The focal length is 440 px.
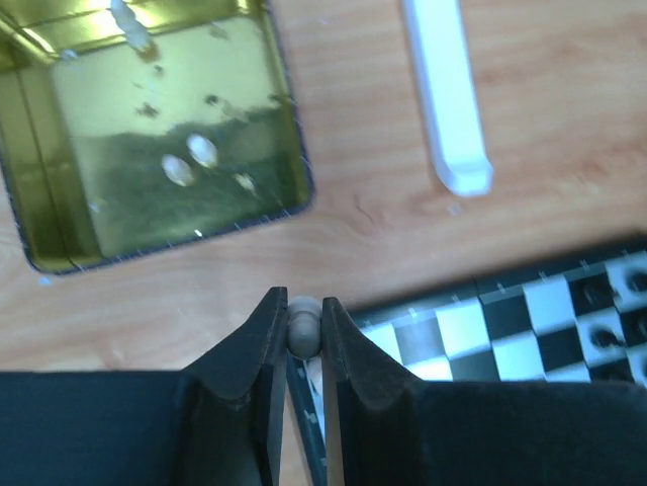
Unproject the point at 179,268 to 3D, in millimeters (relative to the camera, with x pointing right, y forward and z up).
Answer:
(-100, 299, -18)

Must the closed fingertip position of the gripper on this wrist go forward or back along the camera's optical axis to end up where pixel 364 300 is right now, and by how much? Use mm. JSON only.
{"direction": "forward", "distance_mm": 163}

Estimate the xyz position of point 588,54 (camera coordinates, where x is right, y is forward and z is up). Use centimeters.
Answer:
(19.7, 33.1, 14.0)

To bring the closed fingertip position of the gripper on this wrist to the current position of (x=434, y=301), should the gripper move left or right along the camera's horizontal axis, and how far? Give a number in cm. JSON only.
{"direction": "right", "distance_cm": 8.2}

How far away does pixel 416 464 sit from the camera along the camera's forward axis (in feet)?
0.11

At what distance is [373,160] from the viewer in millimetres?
313

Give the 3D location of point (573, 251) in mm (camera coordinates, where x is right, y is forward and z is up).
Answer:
(180, 320, -6)

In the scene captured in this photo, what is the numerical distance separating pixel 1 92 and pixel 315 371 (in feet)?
0.85

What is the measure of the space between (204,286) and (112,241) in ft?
0.23

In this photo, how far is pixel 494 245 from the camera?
322 millimetres

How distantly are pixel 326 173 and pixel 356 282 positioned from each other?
0.263 ft

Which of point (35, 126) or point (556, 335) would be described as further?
point (556, 335)

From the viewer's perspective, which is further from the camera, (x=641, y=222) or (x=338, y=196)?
(x=641, y=222)

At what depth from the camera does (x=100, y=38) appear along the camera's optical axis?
0.29m

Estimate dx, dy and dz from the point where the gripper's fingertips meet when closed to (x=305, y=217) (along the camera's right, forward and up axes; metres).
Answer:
(-0.006, 0.159, 0.038)

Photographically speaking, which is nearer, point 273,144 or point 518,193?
point 273,144

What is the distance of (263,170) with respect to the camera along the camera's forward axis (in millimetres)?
302

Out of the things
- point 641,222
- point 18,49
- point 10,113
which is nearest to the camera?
point 10,113

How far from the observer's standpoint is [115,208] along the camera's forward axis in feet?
0.96

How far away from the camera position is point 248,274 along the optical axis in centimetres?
30.4

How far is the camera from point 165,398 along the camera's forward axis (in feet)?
0.11

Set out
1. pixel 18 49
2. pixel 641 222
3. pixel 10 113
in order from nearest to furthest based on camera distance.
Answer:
pixel 10 113
pixel 18 49
pixel 641 222

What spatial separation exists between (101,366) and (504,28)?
376 millimetres

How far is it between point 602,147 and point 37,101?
404 millimetres

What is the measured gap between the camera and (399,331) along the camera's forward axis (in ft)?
0.98

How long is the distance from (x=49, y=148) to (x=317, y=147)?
0.599 ft

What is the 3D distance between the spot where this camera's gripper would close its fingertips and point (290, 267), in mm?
159
